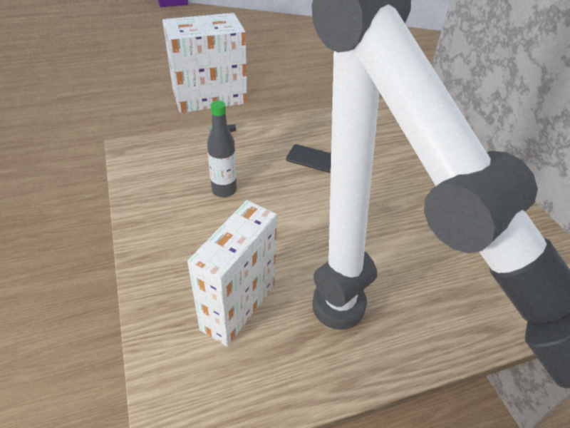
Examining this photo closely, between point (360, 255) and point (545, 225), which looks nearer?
point (360, 255)

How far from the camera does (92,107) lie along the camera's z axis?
7.817 ft

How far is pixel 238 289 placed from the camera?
738 millimetres

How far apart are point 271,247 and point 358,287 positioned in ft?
0.539

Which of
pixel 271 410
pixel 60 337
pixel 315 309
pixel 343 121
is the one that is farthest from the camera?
pixel 60 337

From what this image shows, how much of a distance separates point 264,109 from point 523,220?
2099 mm

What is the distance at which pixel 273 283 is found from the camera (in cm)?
89.2

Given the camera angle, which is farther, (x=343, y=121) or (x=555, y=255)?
(x=343, y=121)

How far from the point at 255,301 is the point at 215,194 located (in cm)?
32.8

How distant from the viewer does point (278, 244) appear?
0.974 m

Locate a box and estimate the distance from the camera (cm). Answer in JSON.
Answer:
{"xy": [234, 271], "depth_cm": 69.5}

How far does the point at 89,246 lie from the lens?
1731mm

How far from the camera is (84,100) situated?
7.945 feet

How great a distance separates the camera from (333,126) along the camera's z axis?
0.605 m

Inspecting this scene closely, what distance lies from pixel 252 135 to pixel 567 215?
78.5 centimetres

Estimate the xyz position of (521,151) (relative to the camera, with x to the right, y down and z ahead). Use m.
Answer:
(0.578, -0.152, 1.113)

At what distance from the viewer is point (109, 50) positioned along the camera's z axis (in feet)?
9.272

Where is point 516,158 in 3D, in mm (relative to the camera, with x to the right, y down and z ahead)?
(230, -55, 454)
